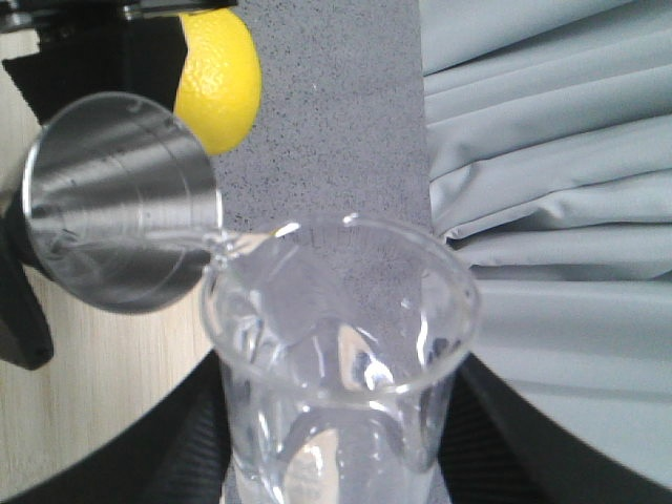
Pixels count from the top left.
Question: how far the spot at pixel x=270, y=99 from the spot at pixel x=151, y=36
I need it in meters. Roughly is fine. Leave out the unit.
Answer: 0.27

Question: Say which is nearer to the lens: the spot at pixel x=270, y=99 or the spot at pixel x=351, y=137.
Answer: spot at pixel x=270, y=99

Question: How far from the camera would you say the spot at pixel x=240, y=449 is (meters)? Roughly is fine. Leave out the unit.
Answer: 0.11

